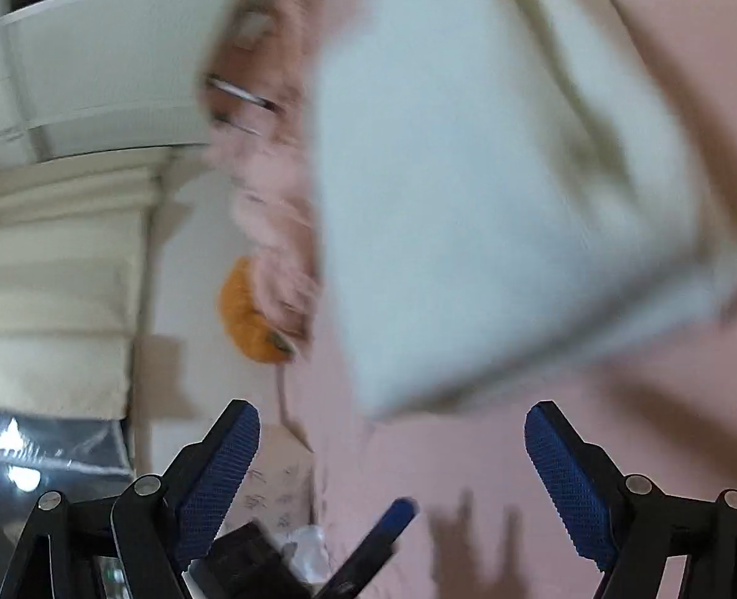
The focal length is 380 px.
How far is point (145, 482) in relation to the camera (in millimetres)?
67

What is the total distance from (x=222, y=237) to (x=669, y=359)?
1.634 m

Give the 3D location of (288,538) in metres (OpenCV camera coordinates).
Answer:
(-0.229, 0.652, 0.890)

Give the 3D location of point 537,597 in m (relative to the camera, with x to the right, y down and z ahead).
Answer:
(0.086, 0.158, 0.142)

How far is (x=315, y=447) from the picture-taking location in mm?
886

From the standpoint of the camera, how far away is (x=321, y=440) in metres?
0.789

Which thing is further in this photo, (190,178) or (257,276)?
(190,178)

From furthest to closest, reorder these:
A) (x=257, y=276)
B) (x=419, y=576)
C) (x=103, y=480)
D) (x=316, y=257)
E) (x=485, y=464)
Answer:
(x=103, y=480)
(x=257, y=276)
(x=316, y=257)
(x=419, y=576)
(x=485, y=464)

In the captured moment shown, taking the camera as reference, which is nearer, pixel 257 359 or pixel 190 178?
pixel 257 359

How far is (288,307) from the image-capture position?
813mm

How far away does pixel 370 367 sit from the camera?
19.8 cm

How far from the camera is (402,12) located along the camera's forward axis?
0.156 m

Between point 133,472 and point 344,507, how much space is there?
3.027ft

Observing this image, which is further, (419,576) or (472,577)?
(419,576)

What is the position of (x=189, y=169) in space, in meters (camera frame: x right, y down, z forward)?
(-0.872, -0.626, 1.637)

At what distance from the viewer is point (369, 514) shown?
437 millimetres

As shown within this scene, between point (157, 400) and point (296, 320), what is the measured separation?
74.8cm

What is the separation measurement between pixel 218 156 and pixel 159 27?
2.138 feet

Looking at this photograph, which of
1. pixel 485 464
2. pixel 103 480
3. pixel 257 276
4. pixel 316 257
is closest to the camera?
pixel 485 464

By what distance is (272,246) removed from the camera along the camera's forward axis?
2.396 feet

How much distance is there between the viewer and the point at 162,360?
1.246 meters

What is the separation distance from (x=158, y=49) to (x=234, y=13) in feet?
1.914

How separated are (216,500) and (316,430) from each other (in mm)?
816
